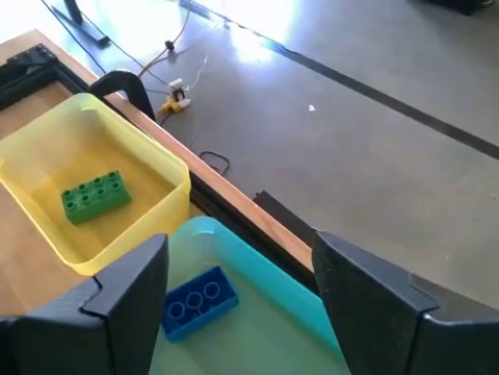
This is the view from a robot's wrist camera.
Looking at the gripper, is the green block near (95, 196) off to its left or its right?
left
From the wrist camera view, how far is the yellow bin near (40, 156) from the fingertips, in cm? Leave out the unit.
34.5
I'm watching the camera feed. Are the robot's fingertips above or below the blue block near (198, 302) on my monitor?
Above.
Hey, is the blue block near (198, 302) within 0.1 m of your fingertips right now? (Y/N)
N.
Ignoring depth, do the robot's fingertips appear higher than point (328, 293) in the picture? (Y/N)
Y.
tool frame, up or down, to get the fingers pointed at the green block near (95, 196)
down
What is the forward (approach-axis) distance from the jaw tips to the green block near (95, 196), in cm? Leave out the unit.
22.7
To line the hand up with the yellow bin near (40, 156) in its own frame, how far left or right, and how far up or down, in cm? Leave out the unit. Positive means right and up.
(-20.7, -4.4)
